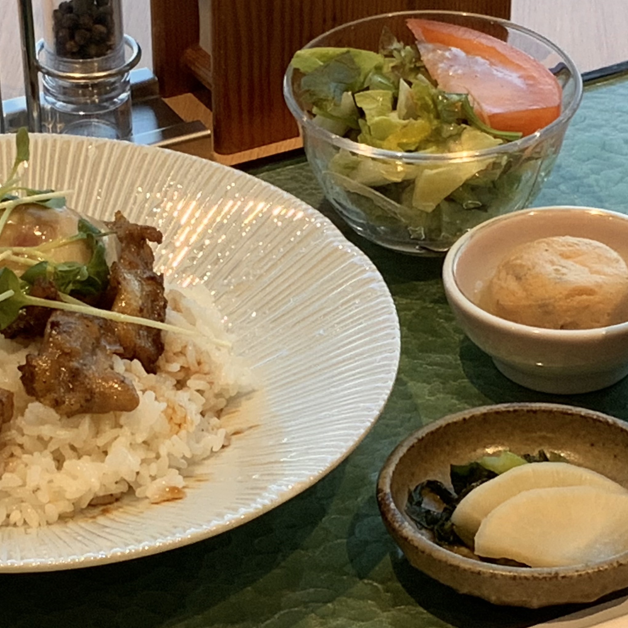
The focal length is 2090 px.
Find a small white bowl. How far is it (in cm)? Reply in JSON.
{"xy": [562, 346], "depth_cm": 70.0}
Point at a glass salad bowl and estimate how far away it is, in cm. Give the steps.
Pixel: (427, 124)
Edge pixels: (300, 131), (578, 105)
Apparent size = sqrt((578 - 300)^2 + (131 - 105)^2) = 279 px
Physical size ≈ 10.5 cm
Distance from the camera = focal length * physical size / apparent size = 2090 * 10.5 / 279 = 78.7 cm
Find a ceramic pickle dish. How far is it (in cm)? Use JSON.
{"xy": [521, 438], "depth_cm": 68.3}
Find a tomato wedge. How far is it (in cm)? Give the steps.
Pixel: (490, 76)
Edge pixels: (405, 22), (557, 117)
Apparent size = sqrt((557 - 405)^2 + (117 - 22)^2) = 179 px
Physical size ≈ 6.9 cm
Distance from the camera = focal length * physical size / apparent size = 2090 * 6.9 / 179 = 80.6 cm
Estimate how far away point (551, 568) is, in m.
0.619
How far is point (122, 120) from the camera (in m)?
0.857
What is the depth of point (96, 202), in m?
0.767
